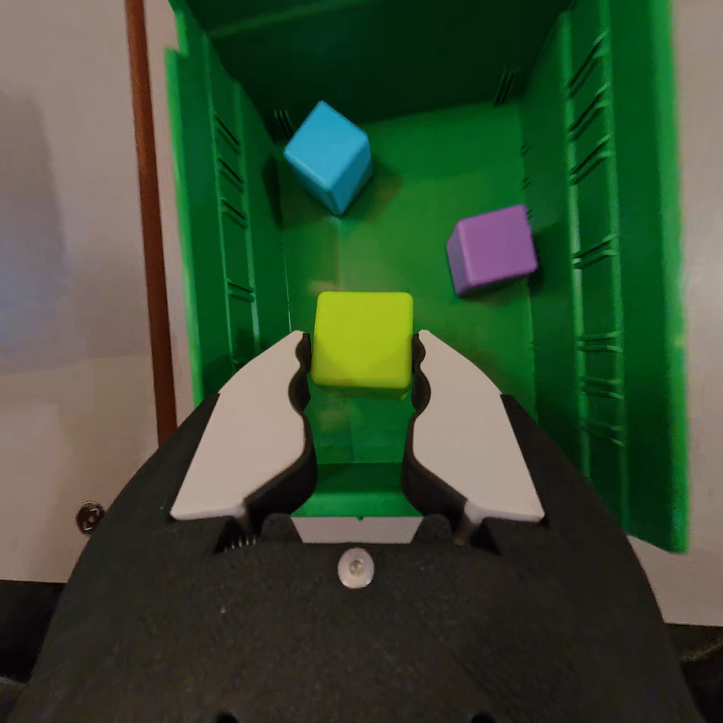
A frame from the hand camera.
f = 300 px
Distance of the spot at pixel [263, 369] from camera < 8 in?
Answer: yes
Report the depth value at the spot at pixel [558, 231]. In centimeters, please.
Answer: roughly 18.2 cm
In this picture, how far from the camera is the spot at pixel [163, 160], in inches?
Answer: roughly 10.3 in
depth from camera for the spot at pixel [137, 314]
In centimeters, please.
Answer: roughly 27.2 cm
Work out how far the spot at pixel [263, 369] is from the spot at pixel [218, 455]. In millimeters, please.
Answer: roughly 36 mm
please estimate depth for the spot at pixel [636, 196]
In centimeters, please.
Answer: roughly 13.2 cm
